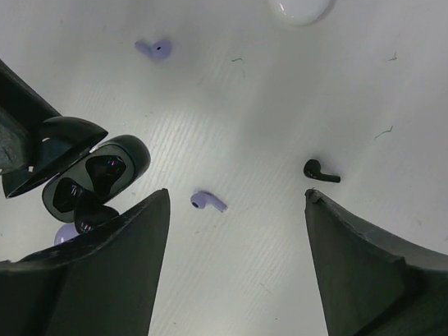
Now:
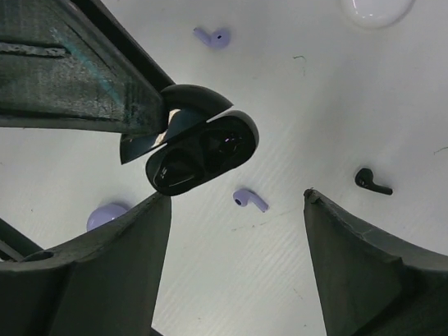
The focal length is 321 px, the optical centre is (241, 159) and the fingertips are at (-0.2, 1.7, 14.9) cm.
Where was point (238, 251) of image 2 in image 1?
[203, 253]
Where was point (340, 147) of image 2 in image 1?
[287, 141]
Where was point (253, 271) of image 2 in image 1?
[220, 270]
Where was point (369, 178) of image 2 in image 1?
[317, 169]
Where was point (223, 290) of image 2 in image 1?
[194, 292]
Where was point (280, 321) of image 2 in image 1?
[252, 317]
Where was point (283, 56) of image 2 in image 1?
[222, 60]
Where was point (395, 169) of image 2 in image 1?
[340, 157]
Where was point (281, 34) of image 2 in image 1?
[218, 39]
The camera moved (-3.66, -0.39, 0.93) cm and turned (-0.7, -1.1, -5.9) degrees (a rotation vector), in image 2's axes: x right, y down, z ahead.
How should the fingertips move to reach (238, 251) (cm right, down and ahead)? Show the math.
In image 1: (203, 253)
Lens distortion: small
Corrected for the turn = (203, 253) rotated by (0.7, 1.1, 5.9) degrees = (200, 244)
Disparity in x = 200 - 238 = -38 px
Pixels from centre = 200 - 241 = -41 px
Depth = (focal length × move right - pixels from centre × move ahead) / disparity = (321 × (-3.66) - (-41) × 0.93) / (-38) = (-1174.86 - (-38.13)) / (-38) = -1136.73 / (-38) = 29.9 cm
Right of the camera = (x - centre x) × depth / focal length = (238 - 241) × 29.9 / 321 = -0.3 cm
Down from the camera = (y - centre y) × depth / focal length = (251 - 159) × 29.9 / 321 = 8.6 cm
Offset = (right, down, depth) - fingertips = (-0.3, 8.6, 29.9) - (-0.2, 1.7, 14.9) = (-0.1, 6.9, 15.0) cm
Between the fingers? no
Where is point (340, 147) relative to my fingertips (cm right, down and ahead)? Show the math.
In image 1: (287, 141)
Lens distortion: small
Corrected for the turn = (287, 141) rotated by (0.7, 1.1, 5.9) degrees = (295, 142)
Disparity in x = 295 - 340 = -45 px
Pixels from centre = 295 - 241 = 54 px
Depth = (focal length × move right - pixels from centre × move ahead) / disparity = (321 × (-3.66) - 54 × 0.93) / (-45) = (-1174.86 - 50.22) / (-45) = -1225.08 / (-45) = 27.2 cm
Right of the camera = (x - centre x) × depth / focal length = (340 - 241) × 27.2 / 321 = 8.4 cm
Down from the camera = (y - centre y) × depth / focal length = (147 - 159) × 27.2 / 321 = -1.0 cm
Offset = (right, down, depth) - fingertips = (8.4, -1.0, 27.2) - (-0.2, 1.7, 14.9) = (8.6, -2.7, 12.3) cm
Between the fingers? no
